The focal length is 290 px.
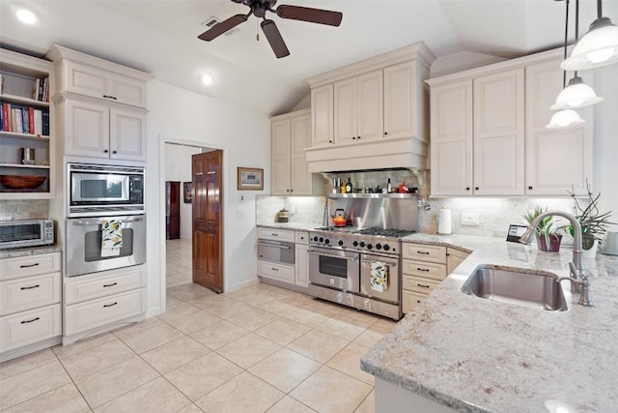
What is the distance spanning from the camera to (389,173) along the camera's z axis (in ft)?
13.2

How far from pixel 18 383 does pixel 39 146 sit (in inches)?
86.8

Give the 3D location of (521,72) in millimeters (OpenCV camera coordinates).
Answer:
(2071, -1306, 2840)

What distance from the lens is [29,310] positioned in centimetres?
265

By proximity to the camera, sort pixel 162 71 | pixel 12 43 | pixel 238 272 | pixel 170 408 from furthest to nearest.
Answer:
pixel 238 272 > pixel 162 71 > pixel 12 43 > pixel 170 408

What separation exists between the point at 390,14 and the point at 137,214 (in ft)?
11.0

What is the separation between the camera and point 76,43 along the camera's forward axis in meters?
2.86

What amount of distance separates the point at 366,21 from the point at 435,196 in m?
2.00

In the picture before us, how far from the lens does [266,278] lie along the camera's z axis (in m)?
4.77

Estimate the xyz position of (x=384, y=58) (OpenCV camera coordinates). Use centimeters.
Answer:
(89, -173, 342)

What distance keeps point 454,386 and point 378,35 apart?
3244 millimetres

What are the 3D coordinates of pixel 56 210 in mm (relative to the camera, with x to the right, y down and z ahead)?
(-2574, 39, 2977)

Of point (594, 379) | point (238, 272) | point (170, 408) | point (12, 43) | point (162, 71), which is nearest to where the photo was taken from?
point (594, 379)

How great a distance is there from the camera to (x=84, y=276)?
294cm

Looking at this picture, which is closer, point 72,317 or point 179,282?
point 72,317

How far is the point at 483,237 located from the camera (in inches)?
130

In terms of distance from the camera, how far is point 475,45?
3.17m

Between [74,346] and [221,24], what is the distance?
3.23 metres

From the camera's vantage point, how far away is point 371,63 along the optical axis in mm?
3527

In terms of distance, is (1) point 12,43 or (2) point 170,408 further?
(1) point 12,43

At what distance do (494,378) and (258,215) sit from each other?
431 centimetres

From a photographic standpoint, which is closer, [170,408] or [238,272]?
[170,408]

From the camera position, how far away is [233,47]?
3.38m
